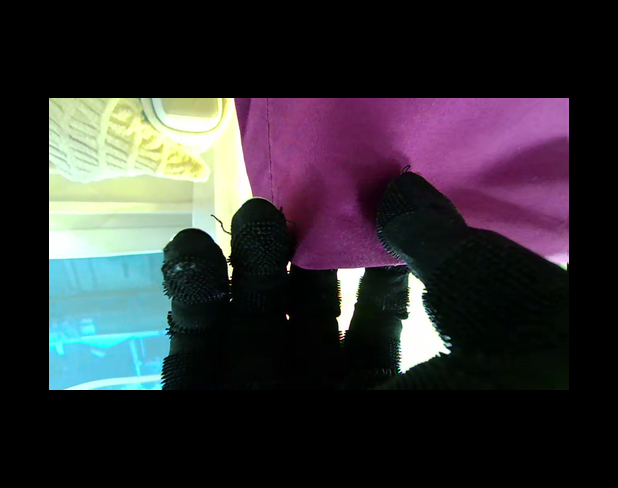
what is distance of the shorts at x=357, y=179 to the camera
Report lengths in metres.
around 0.096 m
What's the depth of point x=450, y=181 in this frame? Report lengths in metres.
around 0.112 m
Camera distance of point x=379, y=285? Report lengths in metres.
around 0.116 m
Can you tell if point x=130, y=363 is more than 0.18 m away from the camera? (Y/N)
Y
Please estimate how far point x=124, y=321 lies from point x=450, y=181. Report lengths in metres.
around 0.458 m
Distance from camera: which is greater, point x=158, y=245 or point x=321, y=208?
point x=158, y=245
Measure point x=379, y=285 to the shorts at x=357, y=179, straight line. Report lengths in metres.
around 0.055 m
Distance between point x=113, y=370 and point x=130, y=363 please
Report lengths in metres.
around 0.026 m
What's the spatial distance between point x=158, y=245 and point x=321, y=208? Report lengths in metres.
around 0.336 m
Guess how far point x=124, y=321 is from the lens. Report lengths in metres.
around 0.349 m
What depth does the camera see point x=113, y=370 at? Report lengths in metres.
around 0.359 m
